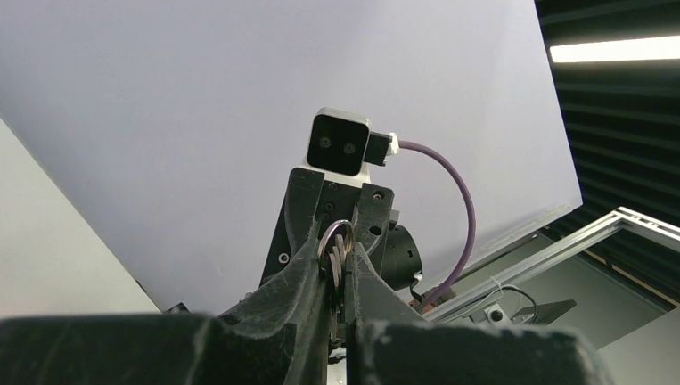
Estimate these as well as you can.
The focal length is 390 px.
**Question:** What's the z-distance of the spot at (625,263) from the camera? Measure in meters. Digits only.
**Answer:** 2.948

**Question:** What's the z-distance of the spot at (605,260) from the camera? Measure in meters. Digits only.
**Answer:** 3.067

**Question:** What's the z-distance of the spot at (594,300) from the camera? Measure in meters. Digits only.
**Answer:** 2.821

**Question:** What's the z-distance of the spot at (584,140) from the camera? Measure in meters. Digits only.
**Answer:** 2.685

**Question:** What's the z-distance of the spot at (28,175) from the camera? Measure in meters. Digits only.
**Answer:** 0.569

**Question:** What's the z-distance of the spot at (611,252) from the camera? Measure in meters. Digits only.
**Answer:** 3.057

